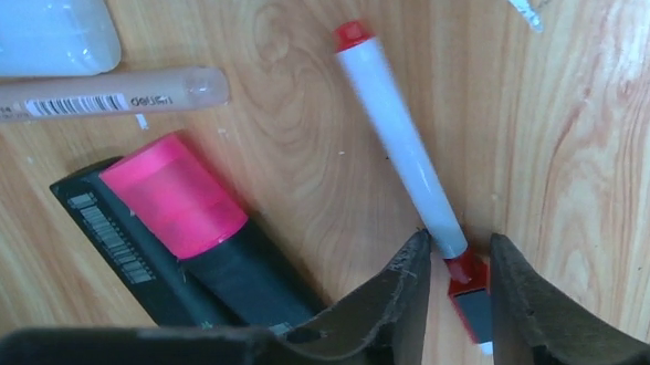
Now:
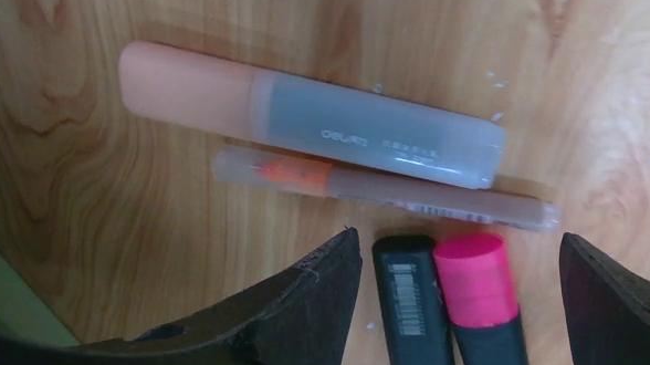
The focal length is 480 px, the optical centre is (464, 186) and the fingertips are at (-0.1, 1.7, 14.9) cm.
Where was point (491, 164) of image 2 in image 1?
[77, 34]
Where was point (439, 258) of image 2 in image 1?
[102, 176]
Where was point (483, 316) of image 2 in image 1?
[192, 240]
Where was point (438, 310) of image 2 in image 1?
[155, 243]
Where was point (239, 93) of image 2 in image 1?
out of view
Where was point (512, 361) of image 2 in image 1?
[266, 289]
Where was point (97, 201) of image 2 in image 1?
out of view
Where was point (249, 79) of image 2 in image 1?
out of view
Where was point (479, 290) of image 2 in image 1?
[167, 207]
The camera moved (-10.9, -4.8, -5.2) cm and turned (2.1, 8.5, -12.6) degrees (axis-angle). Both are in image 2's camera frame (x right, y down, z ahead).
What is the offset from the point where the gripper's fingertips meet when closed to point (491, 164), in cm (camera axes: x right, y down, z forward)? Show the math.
In image 1: (77, 34)
Lens distortion: small
Corrected for the turn = (77, 34) rotated by (-2.1, -8.5, 12.6) degrees = (0, -65)
Disparity in x = 0 - 491 = -491 px
Pixels from centre = 0 - 464 = -464 px
Depth = (focal length · move right - pixels from centre · move ahead) / disparity = (480 · (-10.9) - (-464) · (-5.2)) / (-491) = (-5232 - 2412.8) / (-491) = -7644.8 / (-491) = 15.6 cm
Right of the camera = (x - centre x) · depth / focal length = (491 - 464) · 15.6 / 480 = 0.9 cm
Down from the camera = (y - centre y) · depth / focal length = (164 - 186) · 15.6 / 480 = -0.7 cm
Offset = (right, down, depth) - fingertips = (0.9, -0.7, 15.6) - (-0.1, 1.7, 14.9) = (1.0, -2.4, 0.7) cm
Between the fingers? no
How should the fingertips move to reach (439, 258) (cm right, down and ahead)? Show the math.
In image 1: (102, 176)
Lens distortion: small
Corrected for the turn = (102, 176) rotated by (-2.1, -8.5, 12.6) degrees = (-12, 96)
Disparity in x = -12 - 439 = -451 px
Pixels from centre = -12 - 464 = -476 px
Depth = (focal length · move right - pixels from centre · move ahead) / disparity = (480 · (-10.9) - (-476) · (-5.2)) / (-451) = (-5232 - 2475.2) / (-451) = -7707.2 / (-451) = 17.1 cm
Right of the camera = (x - centre x) · depth / focal length = (439 - 464) · 17.1 / 480 = -0.9 cm
Down from the camera = (y - centre y) · depth / focal length = (258 - 186) · 17.1 / 480 = 2.6 cm
Offset = (right, down, depth) - fingertips = (-0.9, 2.6, 17.1) - (-0.1, 1.7, 14.9) = (-0.8, 0.9, 2.2) cm
Between the fingers? no
